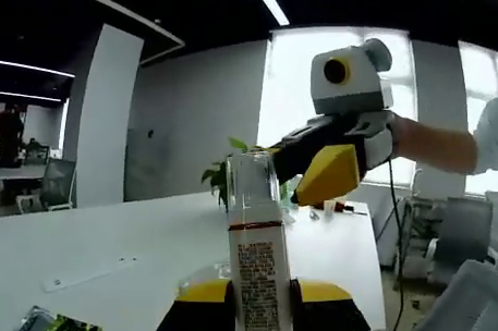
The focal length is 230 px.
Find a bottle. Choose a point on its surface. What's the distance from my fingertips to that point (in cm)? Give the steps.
Where the fingertips would meet: pixel (259, 263), depth ≈ 12.4 cm
Bottle: pixel (260, 274), depth ≈ 9.8 cm
Forward = object depth - fingertip depth = 9.8 - 12.4 = -2.6 cm
Right of the fingertips ≈ 0.1 cm
Down from the fingertips ≈ -0.5 cm
Straight-line distance = sqrt(forward^2 + right^2 + down^2) = sqrt((-2.6)^2 + 0.1^2 + (-0.5)^2) = 2.6 cm
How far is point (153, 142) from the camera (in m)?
3.252
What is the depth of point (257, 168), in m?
0.111
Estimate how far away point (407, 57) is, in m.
2.008
